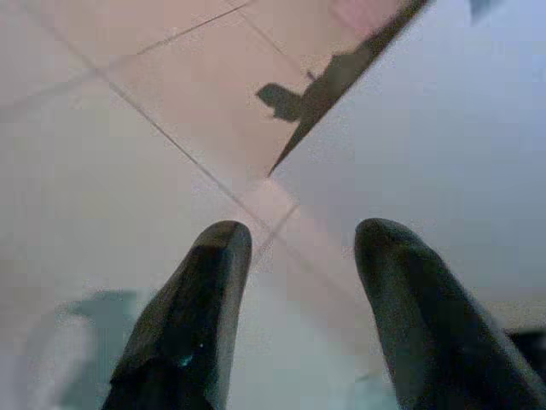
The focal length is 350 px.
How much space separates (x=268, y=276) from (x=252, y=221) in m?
0.132

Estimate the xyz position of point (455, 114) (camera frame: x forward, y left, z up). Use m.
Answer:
(0.585, -0.304, 0.155)

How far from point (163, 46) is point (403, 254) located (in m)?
0.972

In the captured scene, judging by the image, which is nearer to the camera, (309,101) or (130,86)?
(130,86)

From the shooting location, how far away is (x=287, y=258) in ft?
2.704

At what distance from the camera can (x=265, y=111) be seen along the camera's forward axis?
96.1 centimetres

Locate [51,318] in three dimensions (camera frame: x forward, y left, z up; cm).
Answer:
(57.1, 37.6, -18.8)

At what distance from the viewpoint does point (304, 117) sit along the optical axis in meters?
1.023

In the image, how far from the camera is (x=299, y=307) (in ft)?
2.621

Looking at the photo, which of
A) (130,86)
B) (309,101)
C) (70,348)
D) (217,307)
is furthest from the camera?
(309,101)

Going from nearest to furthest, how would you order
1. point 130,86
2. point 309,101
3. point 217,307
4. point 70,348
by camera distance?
point 217,307 → point 70,348 → point 130,86 → point 309,101

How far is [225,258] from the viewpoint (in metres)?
0.075

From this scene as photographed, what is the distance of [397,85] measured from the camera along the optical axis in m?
0.603

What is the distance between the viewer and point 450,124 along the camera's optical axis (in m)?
0.599

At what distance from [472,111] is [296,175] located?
0.434 metres

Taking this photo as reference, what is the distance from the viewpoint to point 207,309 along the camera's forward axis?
62 mm

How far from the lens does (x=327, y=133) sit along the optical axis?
757 mm

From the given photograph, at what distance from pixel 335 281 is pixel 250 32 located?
783 millimetres

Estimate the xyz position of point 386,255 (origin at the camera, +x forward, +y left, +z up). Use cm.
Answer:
(8.3, -2.6, -1.2)

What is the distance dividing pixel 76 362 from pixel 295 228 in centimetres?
52.2

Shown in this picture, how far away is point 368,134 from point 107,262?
0.566 meters

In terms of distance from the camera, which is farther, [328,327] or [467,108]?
[328,327]

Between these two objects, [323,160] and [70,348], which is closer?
[70,348]
